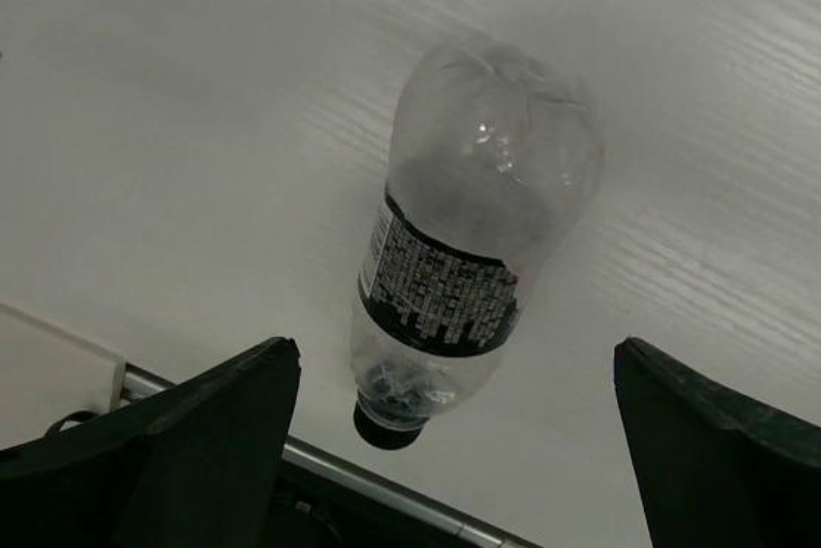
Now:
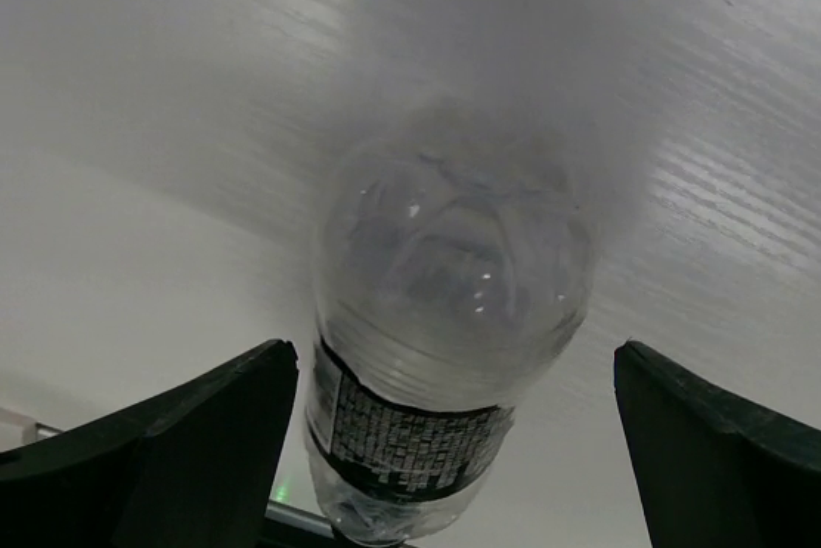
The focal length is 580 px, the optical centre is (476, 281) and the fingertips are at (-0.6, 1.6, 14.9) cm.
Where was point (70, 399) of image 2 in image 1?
[156, 335]
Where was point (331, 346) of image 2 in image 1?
[391, 193]
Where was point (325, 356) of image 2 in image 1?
[385, 206]
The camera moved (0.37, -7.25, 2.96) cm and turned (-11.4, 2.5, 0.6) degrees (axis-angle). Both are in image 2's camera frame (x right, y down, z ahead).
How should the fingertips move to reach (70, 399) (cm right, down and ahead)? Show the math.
Match in image 1: (156, 335)
Lens distortion: small
With the camera's turn undone = (156, 335) rotated by (11.4, -2.5, -0.6) degrees = (122, 223)
Shift in y = 223 - 399 = -176 px
Pixels from centre = 223 - 281 = -58 px
Depth = (focal length × move down - pixels from centre × move ahead) / shift = (580 × (-7.25) - (-58) × 2.96) / (-176) = (-4205 - (-171.68)) / (-176) = -4033.32 / (-176) = 22.9 cm
Right of the camera ≈ -16.3 cm
Down from the camera ≈ 4.7 cm
From the fingertips = (right, down, depth) - fingertips = (-16.3, 4.7, 22.9) - (-0.6, 1.6, 14.9) = (-15.7, 3.1, 8.0) cm
Between the fingers? no
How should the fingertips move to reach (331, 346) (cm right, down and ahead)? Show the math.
Match in image 1: (391, 193)
Lens distortion: small
With the camera's turn undone = (391, 193) rotated by (11.4, -2.5, -0.6) degrees = (358, 69)
Shift in y = 69 - 346 = -277 px
Pixels from centre = 69 - 281 = -212 px
Depth = (focal length × move down - pixels from centre × move ahead) / shift = (580 × (-7.25) - (-212) × 2.96) / (-277) = (-4205 - (-627.52)) / (-277) = -3577.48 / (-277) = 12.9 cm
Right of the camera = (x - centre x) × depth / focal length = (331 - 476) × 12.9 / 580 = -3.2 cm
Down from the camera = (y - centre y) × depth / focal length = (346 - 281) × 12.9 / 580 = 1.4 cm
From the fingertips = (right, down, depth) - fingertips = (-3.2, 1.4, 12.9) - (-0.6, 1.6, 14.9) = (-2.6, -0.2, -2.0) cm
Between the fingers? maybe
